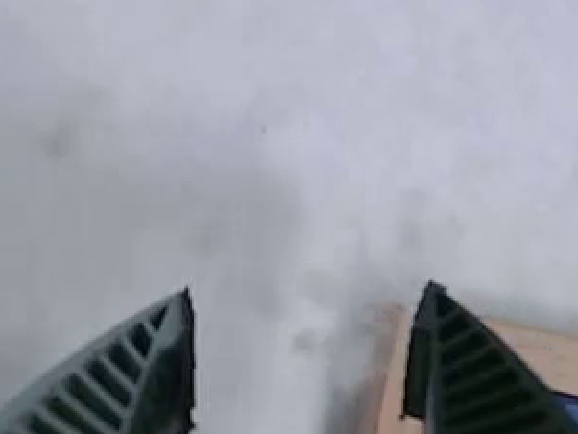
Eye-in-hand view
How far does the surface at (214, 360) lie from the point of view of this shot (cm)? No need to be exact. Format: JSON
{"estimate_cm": 15}
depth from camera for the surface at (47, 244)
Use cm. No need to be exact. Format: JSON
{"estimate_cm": 14}
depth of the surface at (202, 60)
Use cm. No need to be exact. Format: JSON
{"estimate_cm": 15}
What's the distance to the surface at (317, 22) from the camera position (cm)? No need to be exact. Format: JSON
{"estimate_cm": 15}
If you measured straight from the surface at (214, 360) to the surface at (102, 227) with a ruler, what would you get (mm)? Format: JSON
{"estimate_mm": 30}
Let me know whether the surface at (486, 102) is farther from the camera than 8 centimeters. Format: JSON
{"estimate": true}
